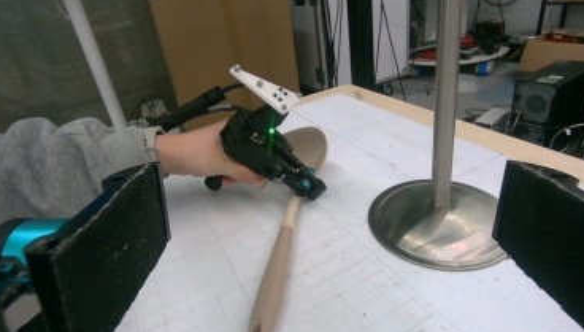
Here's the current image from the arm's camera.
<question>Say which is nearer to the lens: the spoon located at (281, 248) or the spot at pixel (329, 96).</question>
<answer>spoon located at (281, 248)</answer>
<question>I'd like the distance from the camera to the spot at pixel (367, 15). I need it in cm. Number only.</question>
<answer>152.5</answer>
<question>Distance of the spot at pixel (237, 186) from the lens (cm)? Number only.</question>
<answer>48.7</answer>
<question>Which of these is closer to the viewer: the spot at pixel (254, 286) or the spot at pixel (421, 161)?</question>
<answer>spot at pixel (254, 286)</answer>
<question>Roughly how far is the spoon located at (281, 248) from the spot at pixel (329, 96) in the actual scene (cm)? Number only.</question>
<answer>52.6</answer>
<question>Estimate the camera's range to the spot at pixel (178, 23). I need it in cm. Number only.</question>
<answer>188.0</answer>
